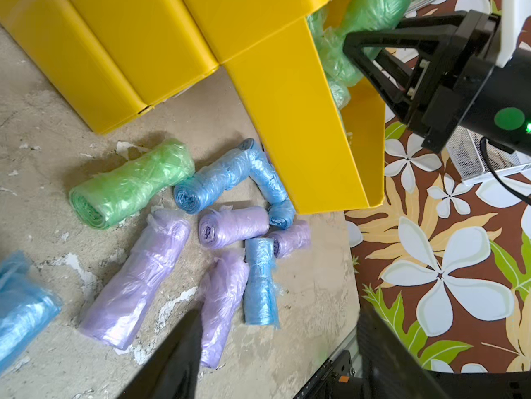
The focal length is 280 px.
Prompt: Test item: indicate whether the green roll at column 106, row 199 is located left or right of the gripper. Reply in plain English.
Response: The green roll at column 106, row 199? left.

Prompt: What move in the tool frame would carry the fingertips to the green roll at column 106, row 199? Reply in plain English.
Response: Go 5.3 inches to the left, 1.1 inches down and 4.6 inches forward.

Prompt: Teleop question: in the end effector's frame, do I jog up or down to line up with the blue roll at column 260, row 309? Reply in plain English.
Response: To aim directly at the blue roll at column 260, row 309, the end effector must shift, in its own frame, down.

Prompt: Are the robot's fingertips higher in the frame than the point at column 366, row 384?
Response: Yes.

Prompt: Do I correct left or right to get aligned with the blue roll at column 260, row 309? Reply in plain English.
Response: Should be left.

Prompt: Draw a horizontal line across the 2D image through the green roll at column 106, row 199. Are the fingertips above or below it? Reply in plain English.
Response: The fingertips appear below the green roll at column 106, row 199 in the 2D image.

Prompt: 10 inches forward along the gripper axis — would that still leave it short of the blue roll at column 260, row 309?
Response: No.

